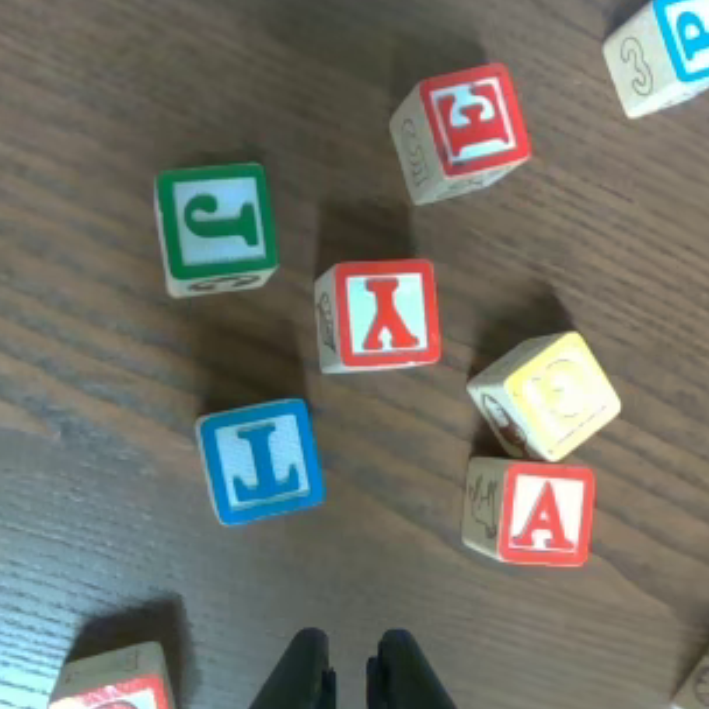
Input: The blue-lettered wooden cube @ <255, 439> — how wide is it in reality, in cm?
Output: About 3.1 centimetres.
